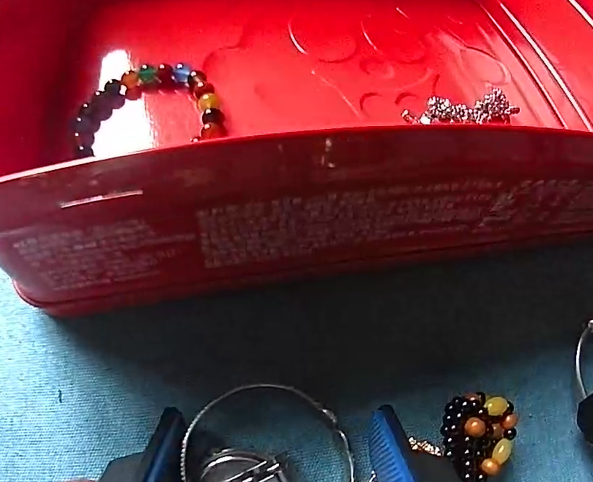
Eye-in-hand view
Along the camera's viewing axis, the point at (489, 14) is 9.5 inches out.
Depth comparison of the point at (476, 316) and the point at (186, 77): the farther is the point at (186, 77).
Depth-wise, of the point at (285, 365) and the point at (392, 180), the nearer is the point at (392, 180).
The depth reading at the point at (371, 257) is 5.3 inches.
